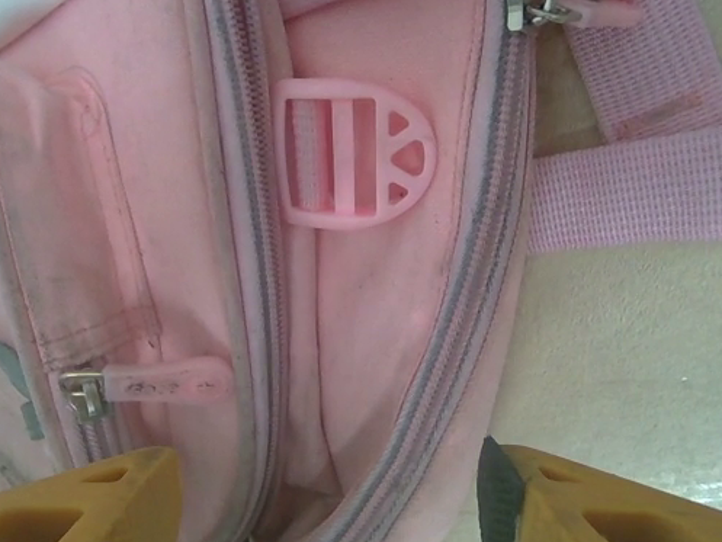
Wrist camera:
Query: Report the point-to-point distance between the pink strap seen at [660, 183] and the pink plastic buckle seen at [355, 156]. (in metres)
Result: 0.071
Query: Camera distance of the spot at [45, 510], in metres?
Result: 0.069
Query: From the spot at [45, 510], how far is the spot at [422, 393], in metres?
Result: 0.081
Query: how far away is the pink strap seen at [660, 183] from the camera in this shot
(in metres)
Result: 0.135
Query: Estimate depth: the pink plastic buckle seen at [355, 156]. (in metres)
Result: 0.126
